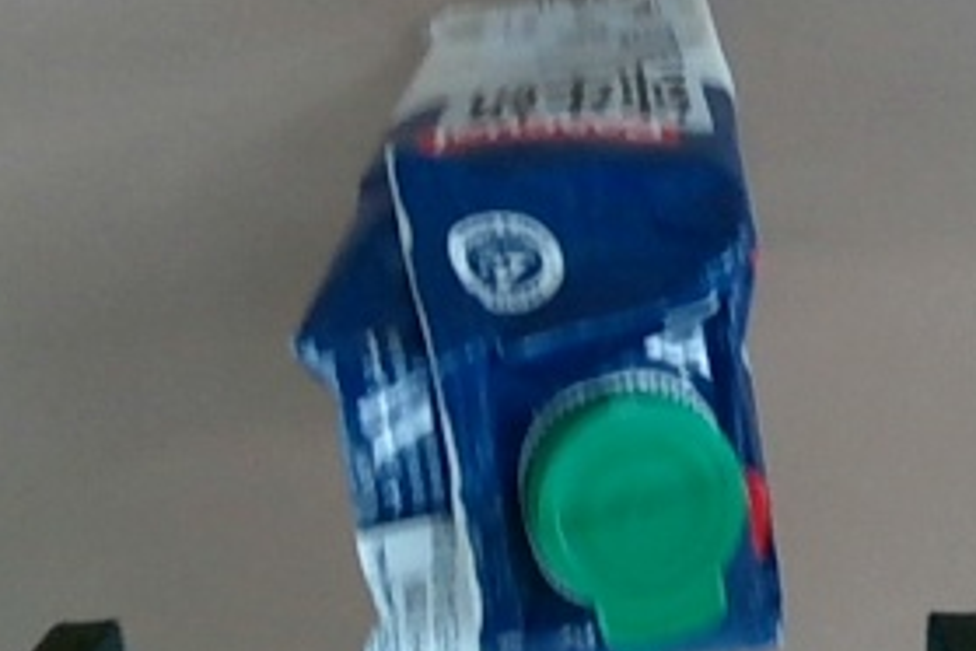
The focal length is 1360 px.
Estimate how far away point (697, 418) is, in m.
0.197
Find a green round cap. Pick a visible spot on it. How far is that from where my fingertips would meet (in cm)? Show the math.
Where the fingertips would meet: at (527, 638), depth ~ 16.4 cm
Green round cap: at (634, 491), depth ~ 19.4 cm
Ahead = object depth - fingertip depth = 19.4 - 16.4 = 3.0 cm
Right of the fingertips ~ 1.3 cm
Down from the fingertips ~ -1.0 cm
Total distance = sqrt(ahead**2 + right**2 + down**2) = sqrt(3.0**2 + 1.3**2 + (-1.0)**2) = 3.4 cm
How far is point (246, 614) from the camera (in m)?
0.431
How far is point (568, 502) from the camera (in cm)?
19.3
